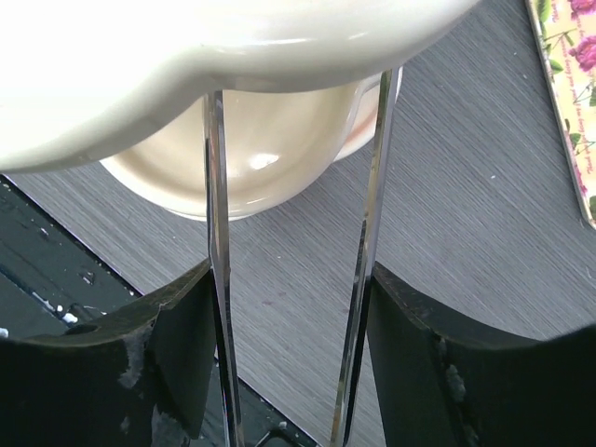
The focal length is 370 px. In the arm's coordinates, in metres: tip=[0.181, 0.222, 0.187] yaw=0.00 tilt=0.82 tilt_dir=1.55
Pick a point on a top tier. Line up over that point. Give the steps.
Top tier: pixel (96, 74)
Where the gripper would land: (292, 233)
Offset right in the picture ~ -0.039 m
Offset up in the picture ~ 0.051 m
Picture right, in the arm's axes = (cos(yaw), sin(yaw)) = (cos(0.00), sin(0.00)) = (1.000, 0.000)
Picture up, in the arm's axes = (-sin(yaw), cos(yaw)) = (0.000, 1.000)
Move = offset right * picture right + offset up * picture up = -0.039 * (1.000, 0.000) + 0.051 * (0.000, 1.000) = (-0.039, 0.051) m
Target = tip + move = (0.181, 0.222) + (-0.039, 0.051) = (0.142, 0.273) m
Distance to move = sqrt((-0.039)**2 + 0.051**2) = 0.064 m
Already lined up (within 0.02 m)? 0.064 >= 0.02, so no
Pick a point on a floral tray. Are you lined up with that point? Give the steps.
Floral tray: pixel (563, 23)
Where the gripper would land: (292, 233)
Offset right in the picture ~ 0.231 m
Offset up in the picture ~ 0.181 m
Picture right, in the arm's axes = (cos(yaw), sin(yaw)) = (cos(0.00), sin(0.00)) = (1.000, 0.000)
Picture up, in the arm's axes = (-sin(yaw), cos(yaw)) = (0.000, 1.000)
Move = offset right * picture right + offset up * picture up = 0.231 * (1.000, 0.000) + 0.181 * (0.000, 1.000) = (0.231, 0.181) m
Target = tip + move = (0.181, 0.222) + (0.231, 0.181) = (0.412, 0.403) m
Distance to move = sqrt(0.231**2 + 0.181**2) = 0.293 m
Lined up (within 0.02 m)? 0.293 >= 0.02, so no
